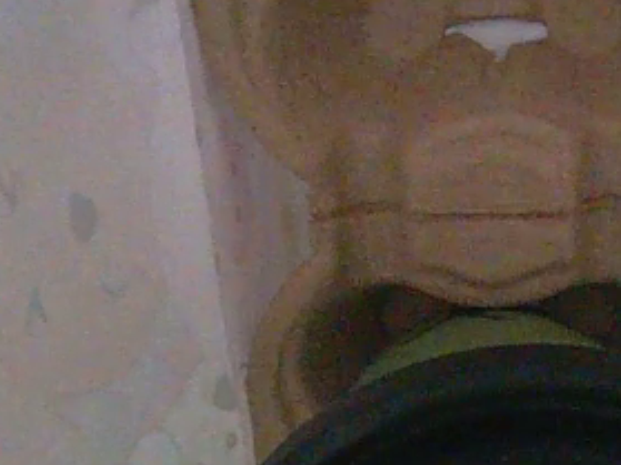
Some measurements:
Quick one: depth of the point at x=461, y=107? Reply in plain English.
16.9 cm.
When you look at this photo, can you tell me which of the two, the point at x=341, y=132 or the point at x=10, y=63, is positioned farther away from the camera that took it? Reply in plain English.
The farther one is the point at x=341, y=132.
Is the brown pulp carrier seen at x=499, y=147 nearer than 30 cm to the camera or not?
Yes.
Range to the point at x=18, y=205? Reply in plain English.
Looks like 12.0 cm.
